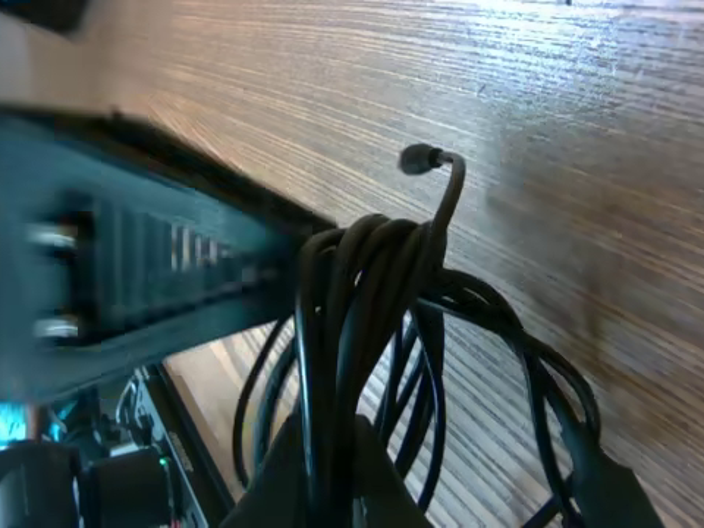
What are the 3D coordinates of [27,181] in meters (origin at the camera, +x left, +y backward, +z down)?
(0.068, -0.095, -0.017)

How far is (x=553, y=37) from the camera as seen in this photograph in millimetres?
164

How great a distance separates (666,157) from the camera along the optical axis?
5.49 inches

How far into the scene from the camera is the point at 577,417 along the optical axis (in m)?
0.15

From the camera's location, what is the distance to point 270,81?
11.98 inches

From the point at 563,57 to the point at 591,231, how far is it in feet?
0.19

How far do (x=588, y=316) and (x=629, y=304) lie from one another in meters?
0.01

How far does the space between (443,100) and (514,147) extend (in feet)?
0.13

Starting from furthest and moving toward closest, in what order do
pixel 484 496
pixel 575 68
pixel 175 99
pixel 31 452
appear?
pixel 175 99
pixel 31 452
pixel 484 496
pixel 575 68

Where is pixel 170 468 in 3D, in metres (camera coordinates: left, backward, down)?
(0.144, -0.369, 0.162)

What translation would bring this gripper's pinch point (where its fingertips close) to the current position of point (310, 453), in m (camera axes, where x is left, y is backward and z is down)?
(0.002, 0.019, -0.004)

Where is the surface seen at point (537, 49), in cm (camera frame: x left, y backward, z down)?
(-6.5, -16.8, -7.5)

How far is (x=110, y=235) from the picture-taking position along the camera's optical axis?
102mm

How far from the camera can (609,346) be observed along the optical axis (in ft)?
0.50

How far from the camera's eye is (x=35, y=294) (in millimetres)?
102

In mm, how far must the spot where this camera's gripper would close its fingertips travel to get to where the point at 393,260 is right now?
39

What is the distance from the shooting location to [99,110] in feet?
2.21

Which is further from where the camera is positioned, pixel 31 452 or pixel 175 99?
pixel 175 99

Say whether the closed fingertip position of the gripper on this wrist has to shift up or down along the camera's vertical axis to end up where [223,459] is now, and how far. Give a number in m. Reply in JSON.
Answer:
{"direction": "down", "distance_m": 0.119}

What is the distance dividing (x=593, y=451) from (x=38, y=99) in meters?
0.77

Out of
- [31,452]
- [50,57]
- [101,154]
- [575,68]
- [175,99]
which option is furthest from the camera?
[50,57]

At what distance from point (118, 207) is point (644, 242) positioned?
14.4 centimetres

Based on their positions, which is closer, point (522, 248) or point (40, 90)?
point (522, 248)

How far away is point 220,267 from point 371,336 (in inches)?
1.63

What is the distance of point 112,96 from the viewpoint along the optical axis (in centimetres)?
61.1

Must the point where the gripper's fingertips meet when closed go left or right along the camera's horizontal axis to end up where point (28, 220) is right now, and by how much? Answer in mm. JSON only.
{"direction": "left", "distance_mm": 65}

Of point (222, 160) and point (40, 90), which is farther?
point (40, 90)
